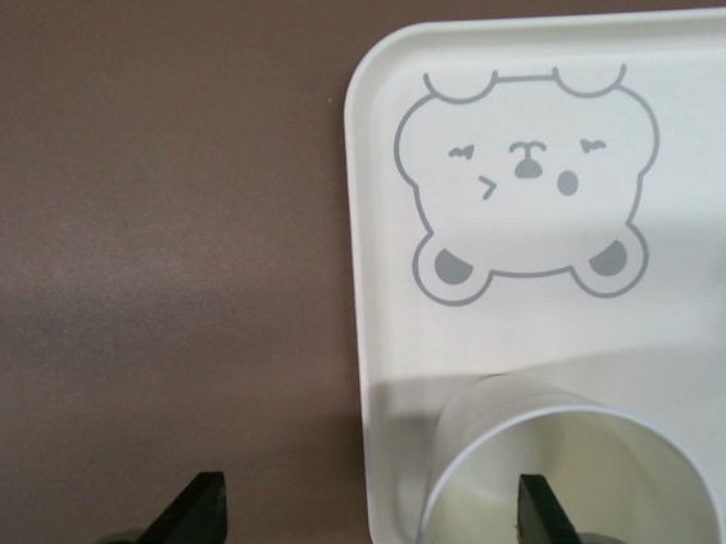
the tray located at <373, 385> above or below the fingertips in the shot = Above.
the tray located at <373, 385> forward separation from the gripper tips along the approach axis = 4.0 cm.
